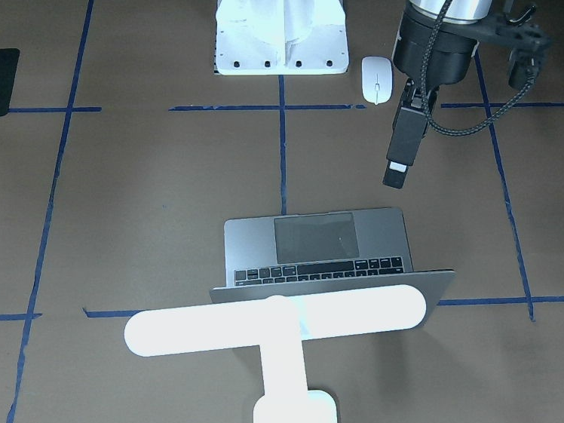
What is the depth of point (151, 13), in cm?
108.1
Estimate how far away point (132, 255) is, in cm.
86.0
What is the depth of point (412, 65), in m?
0.48
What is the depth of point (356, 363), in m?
0.81
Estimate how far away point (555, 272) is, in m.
0.88
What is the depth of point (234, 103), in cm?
99.8
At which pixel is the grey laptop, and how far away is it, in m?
(270, 256), 0.860 m
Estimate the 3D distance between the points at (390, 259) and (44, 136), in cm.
66.4
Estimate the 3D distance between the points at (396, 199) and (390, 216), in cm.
4.3
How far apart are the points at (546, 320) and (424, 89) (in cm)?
52.0
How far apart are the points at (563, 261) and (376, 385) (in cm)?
39.1
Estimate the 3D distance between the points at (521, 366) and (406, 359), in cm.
18.0
